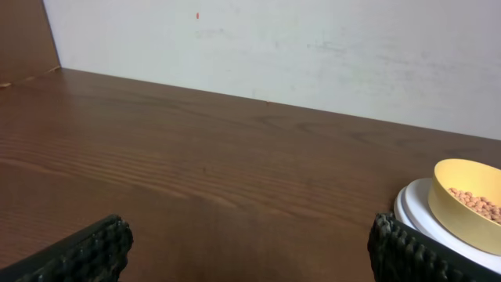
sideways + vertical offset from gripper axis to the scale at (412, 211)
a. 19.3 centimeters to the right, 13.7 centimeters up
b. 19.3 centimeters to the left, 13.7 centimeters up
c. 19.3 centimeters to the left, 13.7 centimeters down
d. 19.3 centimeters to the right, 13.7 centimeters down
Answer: d
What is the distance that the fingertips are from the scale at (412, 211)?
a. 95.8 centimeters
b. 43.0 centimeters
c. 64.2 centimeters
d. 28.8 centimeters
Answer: d
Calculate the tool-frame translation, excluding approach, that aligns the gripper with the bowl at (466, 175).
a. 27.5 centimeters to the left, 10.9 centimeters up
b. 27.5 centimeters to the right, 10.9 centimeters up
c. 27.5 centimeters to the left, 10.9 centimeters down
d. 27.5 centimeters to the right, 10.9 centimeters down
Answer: d
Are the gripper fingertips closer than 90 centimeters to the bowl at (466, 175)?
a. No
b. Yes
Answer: b
